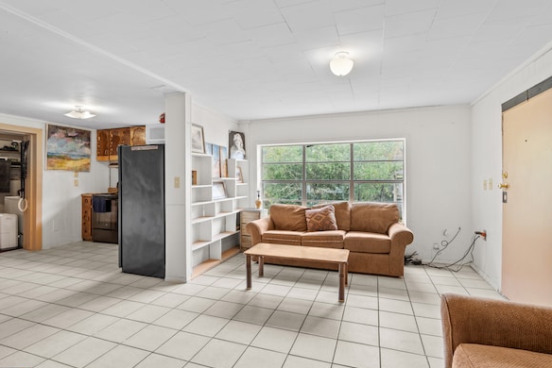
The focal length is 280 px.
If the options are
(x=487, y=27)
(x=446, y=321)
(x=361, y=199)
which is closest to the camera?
(x=446, y=321)

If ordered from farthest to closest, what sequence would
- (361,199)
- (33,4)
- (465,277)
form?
(361,199) > (465,277) > (33,4)

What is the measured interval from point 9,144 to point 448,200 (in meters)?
9.50

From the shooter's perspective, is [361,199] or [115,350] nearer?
[115,350]

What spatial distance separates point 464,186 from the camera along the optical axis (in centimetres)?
438

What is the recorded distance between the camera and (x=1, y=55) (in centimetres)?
250

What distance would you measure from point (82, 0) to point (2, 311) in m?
3.03

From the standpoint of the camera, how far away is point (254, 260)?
4.51 m

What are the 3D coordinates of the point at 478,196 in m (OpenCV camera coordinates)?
(2.91, 0.19, 4.01)

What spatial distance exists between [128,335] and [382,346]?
2.11 meters

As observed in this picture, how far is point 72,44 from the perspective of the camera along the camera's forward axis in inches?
91.2

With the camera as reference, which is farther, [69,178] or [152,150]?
[69,178]

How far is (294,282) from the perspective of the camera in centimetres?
359

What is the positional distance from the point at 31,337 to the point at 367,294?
10.6ft

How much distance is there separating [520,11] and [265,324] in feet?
10.3

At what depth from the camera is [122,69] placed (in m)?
2.84

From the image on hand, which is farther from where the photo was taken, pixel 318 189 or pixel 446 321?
pixel 318 189

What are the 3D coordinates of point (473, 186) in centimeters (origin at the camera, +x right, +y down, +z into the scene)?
(300, 4, 425)

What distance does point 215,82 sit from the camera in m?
3.37

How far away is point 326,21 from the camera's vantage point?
2.05 metres

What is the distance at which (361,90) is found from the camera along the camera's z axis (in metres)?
3.67

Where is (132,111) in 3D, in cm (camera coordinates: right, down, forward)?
(-238, -120, 462)

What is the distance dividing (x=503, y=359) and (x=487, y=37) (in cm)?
239
